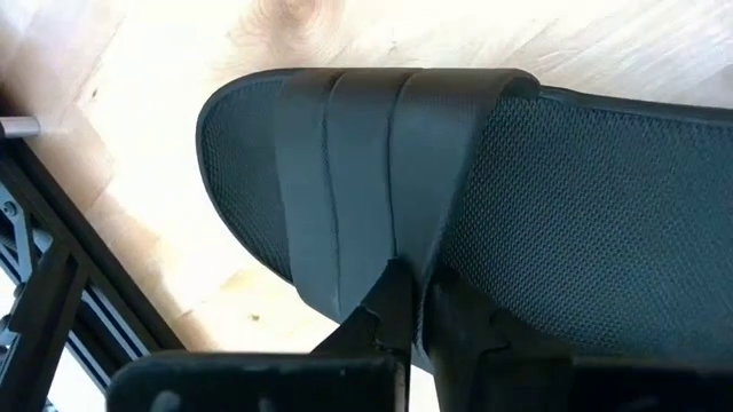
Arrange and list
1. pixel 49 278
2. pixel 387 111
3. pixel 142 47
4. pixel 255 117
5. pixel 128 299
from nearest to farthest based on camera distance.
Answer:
1. pixel 387 111
2. pixel 255 117
3. pixel 142 47
4. pixel 49 278
5. pixel 128 299

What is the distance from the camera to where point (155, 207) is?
22.5 cm

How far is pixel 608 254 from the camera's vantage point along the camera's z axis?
0.121m

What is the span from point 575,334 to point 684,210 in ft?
0.176

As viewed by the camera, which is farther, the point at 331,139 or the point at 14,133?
the point at 14,133

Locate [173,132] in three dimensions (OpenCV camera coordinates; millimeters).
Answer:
(-109, -43, 205)

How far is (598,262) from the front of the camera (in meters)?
0.123

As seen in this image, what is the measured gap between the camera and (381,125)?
108 mm

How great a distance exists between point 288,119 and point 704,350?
160mm

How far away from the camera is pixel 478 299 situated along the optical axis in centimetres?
7.7

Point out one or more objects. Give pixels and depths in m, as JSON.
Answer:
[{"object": "black slide", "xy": [459, 172], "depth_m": 0.096}]

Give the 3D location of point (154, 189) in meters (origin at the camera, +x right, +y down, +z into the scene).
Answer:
(-0.130, -0.012, 0.221)

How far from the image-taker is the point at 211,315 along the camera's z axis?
0.236m

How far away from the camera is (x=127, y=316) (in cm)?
23.8

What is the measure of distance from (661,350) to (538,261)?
50 millimetres

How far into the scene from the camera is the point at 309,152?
0.130 meters

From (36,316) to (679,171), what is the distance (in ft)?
0.986

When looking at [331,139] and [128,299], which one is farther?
[128,299]
